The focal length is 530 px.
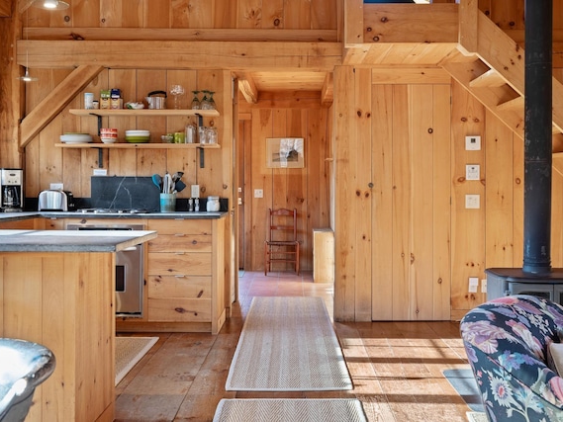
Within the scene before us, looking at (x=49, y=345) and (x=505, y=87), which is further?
(x=505, y=87)

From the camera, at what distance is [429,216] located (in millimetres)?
4514

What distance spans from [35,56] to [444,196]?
375 centimetres

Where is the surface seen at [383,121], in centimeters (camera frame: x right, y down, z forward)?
(88, -78, 452)

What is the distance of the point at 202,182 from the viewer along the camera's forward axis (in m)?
4.70

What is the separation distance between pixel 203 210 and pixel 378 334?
72.2 inches

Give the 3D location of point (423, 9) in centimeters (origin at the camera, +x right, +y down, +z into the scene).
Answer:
(101, -143, 372)

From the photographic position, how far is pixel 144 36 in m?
4.67

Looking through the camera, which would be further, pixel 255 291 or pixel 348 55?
pixel 255 291

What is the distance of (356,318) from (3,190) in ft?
10.4

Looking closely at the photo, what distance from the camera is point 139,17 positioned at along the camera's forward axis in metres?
4.70

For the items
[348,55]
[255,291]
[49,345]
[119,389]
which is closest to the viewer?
[49,345]

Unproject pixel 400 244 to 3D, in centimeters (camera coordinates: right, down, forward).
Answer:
(103, 29, 452)

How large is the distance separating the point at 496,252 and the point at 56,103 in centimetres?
400

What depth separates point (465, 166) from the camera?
4.49 metres

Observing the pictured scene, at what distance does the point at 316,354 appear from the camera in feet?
11.7

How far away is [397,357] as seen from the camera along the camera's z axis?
3.51m

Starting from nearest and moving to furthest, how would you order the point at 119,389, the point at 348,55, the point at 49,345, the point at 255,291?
the point at 49,345, the point at 119,389, the point at 348,55, the point at 255,291

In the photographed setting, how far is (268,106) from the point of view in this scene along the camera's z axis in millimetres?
7518

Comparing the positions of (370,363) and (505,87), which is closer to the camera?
(370,363)

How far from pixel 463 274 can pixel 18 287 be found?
3555 mm

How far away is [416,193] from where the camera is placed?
4.51 metres

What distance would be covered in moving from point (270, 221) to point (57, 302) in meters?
5.46
